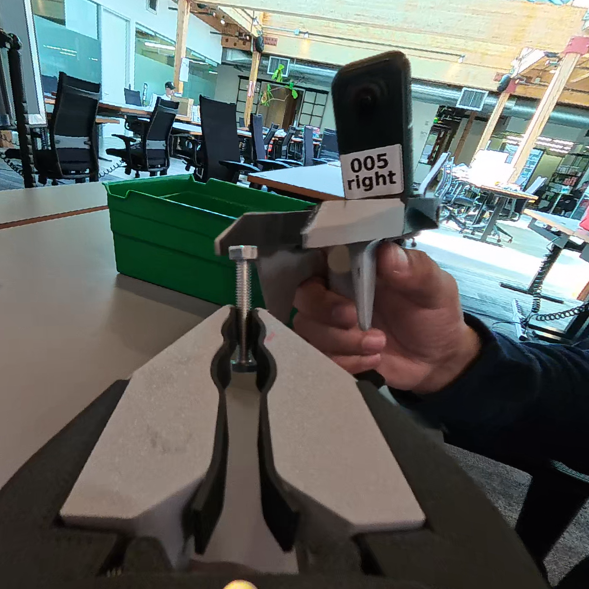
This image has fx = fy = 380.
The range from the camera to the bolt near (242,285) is 13cm.
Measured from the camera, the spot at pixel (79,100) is 269cm away.
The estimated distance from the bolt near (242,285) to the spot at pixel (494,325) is 321cm.
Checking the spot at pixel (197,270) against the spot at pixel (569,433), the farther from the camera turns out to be the spot at pixel (197,270).
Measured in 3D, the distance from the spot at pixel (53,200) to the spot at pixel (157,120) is 347cm.
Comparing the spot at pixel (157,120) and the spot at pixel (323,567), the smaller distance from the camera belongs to the spot at pixel (323,567).
